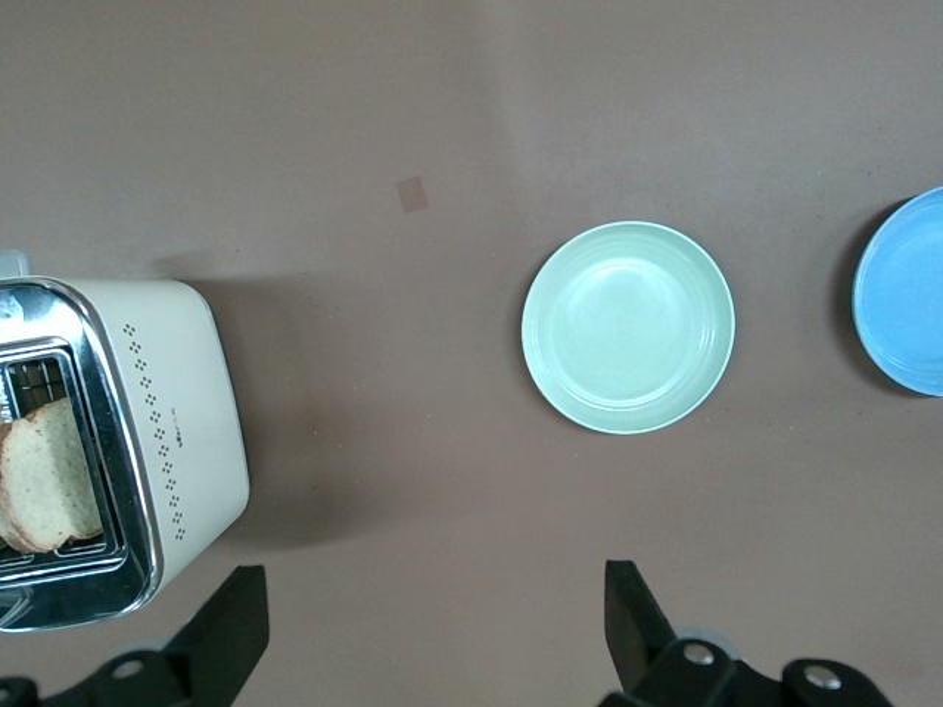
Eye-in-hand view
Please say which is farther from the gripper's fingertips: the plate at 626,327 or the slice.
The plate.
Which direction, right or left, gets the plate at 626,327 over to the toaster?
Left.
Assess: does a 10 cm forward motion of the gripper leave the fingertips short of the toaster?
Yes.
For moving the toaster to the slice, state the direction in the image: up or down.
Down.
